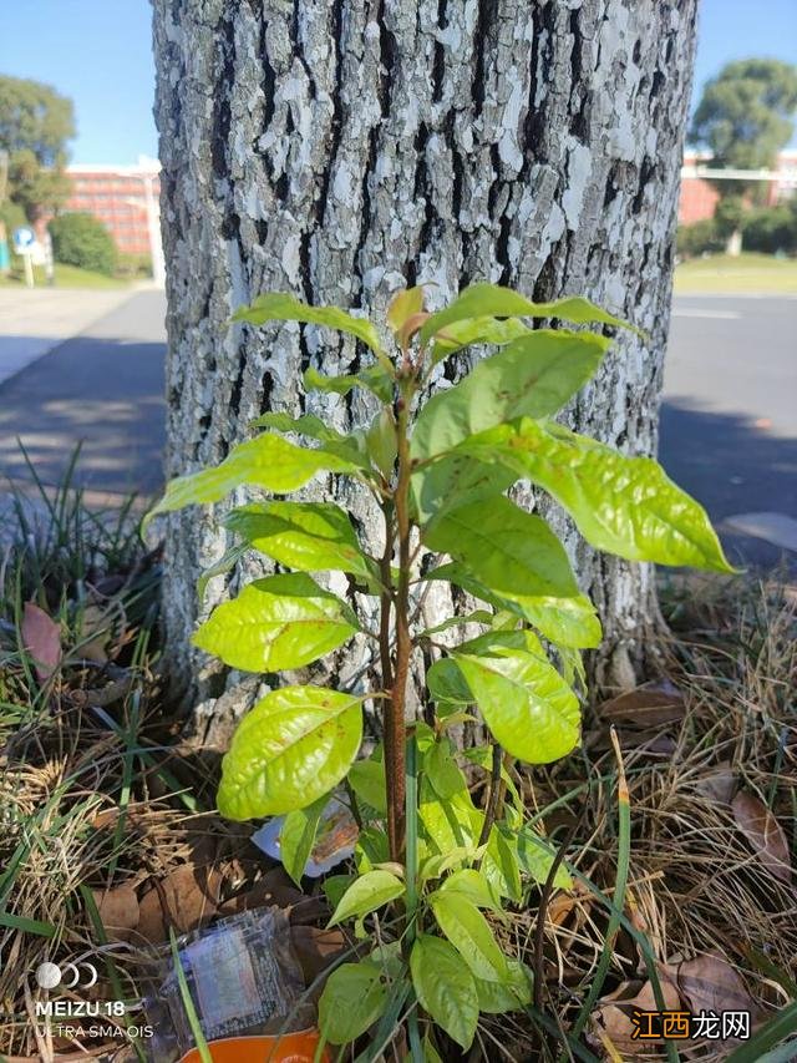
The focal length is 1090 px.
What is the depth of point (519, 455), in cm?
49.8
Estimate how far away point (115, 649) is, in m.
0.99
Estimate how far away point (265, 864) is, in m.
0.82
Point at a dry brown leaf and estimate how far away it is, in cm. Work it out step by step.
Position in the image: (646, 705)
Edges: (598, 712), (684, 702)
Apparent size = √((684 − 598)² + (712 − 702)²) = 87 px
Physical size ≈ 7.5 cm
Depth = focal length × physical size ÷ apparent size = 1090 × 7.5 ÷ 87 = 94.0 cm
